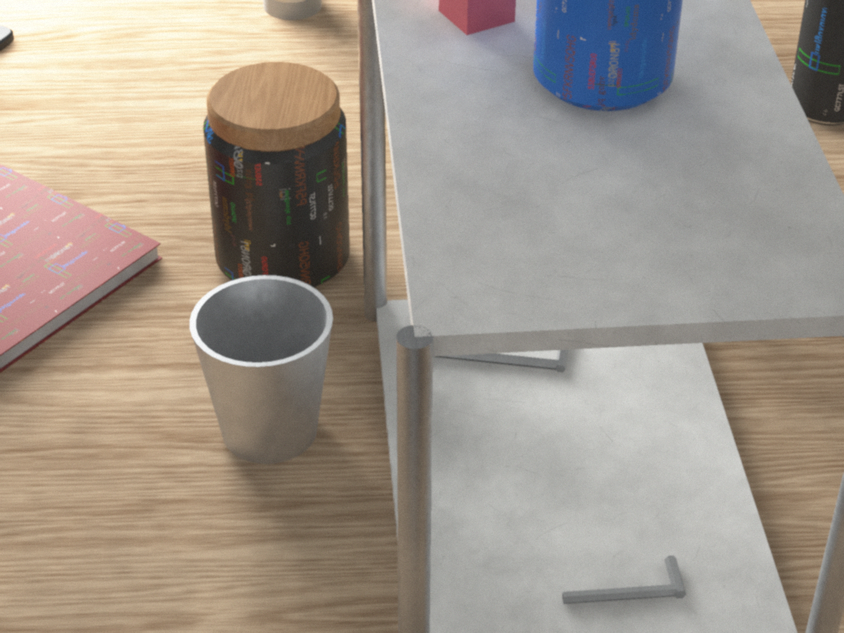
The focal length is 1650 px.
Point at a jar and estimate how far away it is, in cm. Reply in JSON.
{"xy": [278, 173], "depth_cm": 93.1}
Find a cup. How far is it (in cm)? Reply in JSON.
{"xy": [265, 393], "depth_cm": 84.0}
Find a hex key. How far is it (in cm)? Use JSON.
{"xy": [518, 360], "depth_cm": 92.7}
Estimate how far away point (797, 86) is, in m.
1.137
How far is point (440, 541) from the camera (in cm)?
82.7
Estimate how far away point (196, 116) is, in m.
1.146
